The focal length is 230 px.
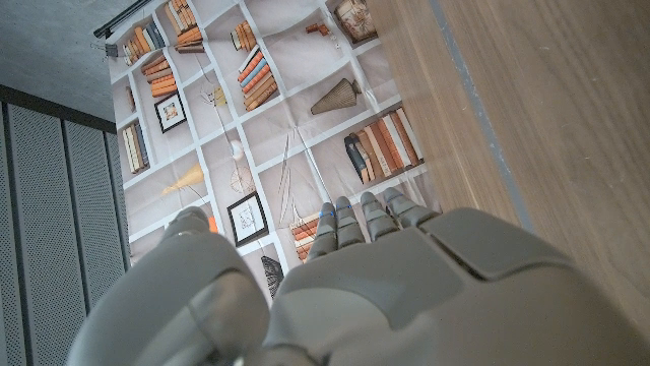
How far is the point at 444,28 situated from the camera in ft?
0.961

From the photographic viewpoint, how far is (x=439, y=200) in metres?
0.514

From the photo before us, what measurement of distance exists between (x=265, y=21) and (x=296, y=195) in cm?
49.9

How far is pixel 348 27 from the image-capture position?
603 millimetres

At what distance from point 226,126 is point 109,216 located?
111.5cm

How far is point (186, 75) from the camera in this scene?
719 millimetres

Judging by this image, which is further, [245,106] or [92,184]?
[92,184]

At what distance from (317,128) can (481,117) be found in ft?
1.260

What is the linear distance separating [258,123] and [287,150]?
12.0cm

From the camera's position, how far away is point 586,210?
0.596 feet

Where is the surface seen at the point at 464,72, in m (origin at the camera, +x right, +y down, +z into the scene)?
(0.180, -0.132, 0.280)

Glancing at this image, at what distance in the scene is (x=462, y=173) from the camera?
0.365 metres

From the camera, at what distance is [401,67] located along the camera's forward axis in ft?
1.588

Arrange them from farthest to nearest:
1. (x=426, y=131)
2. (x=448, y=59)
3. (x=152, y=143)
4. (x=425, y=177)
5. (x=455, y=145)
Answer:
1. (x=152, y=143)
2. (x=425, y=177)
3. (x=426, y=131)
4. (x=455, y=145)
5. (x=448, y=59)

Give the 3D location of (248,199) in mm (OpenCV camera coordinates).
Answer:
(-191, 26, 606)

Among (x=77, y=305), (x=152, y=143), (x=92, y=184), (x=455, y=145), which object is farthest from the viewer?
(x=92, y=184)

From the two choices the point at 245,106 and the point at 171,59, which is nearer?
the point at 245,106

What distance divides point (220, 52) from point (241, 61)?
8.3cm

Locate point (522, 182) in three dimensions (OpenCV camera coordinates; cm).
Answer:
(21.6, -0.6, 24.0)

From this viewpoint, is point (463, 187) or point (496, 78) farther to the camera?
point (463, 187)

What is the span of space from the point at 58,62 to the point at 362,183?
4.856ft

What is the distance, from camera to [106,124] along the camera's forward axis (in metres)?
1.400

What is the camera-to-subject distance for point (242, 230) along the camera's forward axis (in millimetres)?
596
